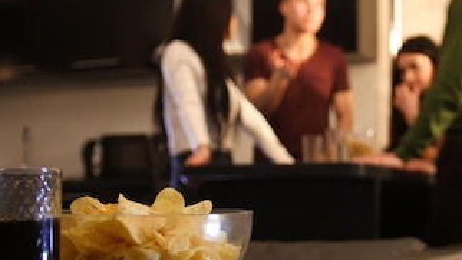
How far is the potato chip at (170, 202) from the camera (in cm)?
88.3
